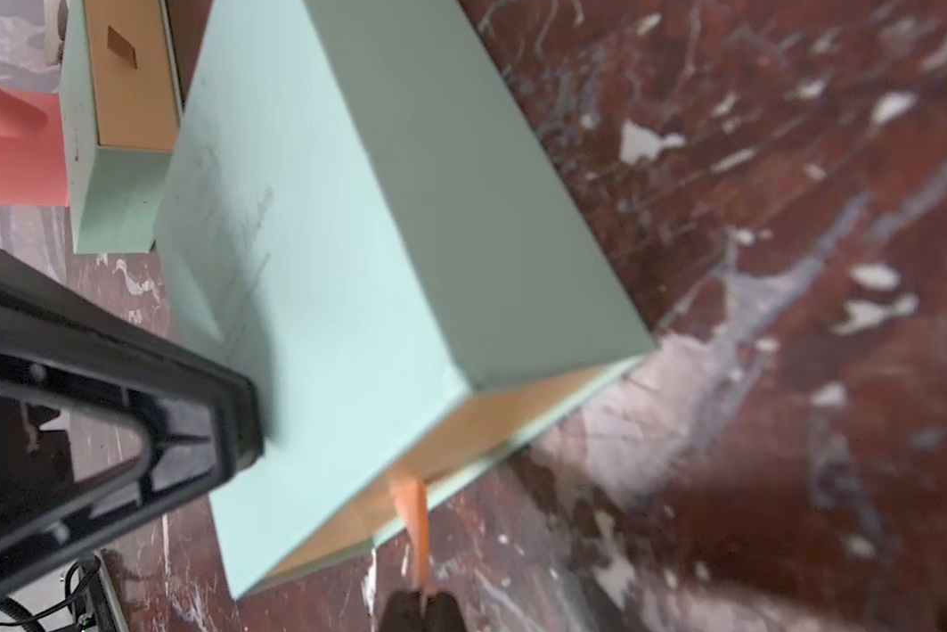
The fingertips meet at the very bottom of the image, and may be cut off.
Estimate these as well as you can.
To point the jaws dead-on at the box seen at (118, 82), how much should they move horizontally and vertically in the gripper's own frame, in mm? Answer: Go 125 millimetres left and 43 millimetres up.
